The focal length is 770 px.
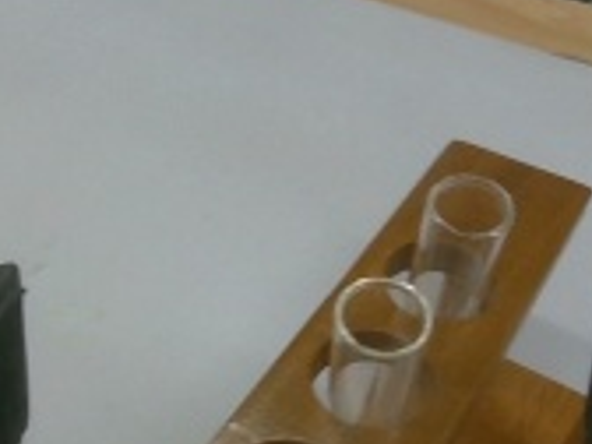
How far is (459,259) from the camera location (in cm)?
14.0

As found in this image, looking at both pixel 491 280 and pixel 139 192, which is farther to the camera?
pixel 139 192

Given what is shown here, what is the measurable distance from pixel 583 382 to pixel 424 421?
12.8 centimetres

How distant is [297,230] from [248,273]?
0.028 metres

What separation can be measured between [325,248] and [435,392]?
0.484 ft

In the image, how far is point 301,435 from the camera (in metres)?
0.132

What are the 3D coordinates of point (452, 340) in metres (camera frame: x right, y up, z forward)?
(0.030, -0.023, 0.149)

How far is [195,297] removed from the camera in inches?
10.47

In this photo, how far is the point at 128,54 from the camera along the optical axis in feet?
1.249

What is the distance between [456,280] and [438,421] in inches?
1.03

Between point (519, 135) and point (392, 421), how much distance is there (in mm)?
229

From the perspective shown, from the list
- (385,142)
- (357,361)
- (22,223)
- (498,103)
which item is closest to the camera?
(357,361)

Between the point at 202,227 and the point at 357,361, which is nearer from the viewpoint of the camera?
the point at 357,361

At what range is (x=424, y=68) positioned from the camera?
0.374 meters

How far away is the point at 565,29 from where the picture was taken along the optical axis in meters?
0.442

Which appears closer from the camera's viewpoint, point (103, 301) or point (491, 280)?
point (491, 280)

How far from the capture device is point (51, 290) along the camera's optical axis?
26.7 centimetres

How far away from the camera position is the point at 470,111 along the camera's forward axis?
0.349 meters

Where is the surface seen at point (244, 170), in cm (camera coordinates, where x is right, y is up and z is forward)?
(-2.2, 2.1, 31.6)

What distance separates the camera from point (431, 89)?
36.1 centimetres

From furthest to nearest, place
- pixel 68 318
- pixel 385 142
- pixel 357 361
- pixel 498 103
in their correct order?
pixel 498 103 > pixel 385 142 > pixel 68 318 > pixel 357 361

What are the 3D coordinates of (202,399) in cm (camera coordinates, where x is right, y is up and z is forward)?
(-2.9, -5.6, 23.5)

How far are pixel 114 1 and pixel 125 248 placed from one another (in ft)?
0.629
